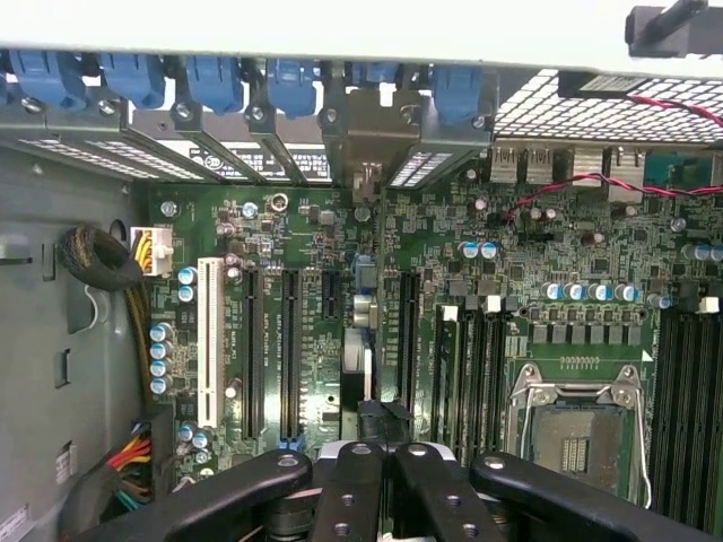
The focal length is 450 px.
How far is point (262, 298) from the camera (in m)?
0.233
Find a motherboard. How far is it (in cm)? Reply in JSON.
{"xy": [493, 315], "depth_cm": 22.9}
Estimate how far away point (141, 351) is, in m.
0.229
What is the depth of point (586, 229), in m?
0.237
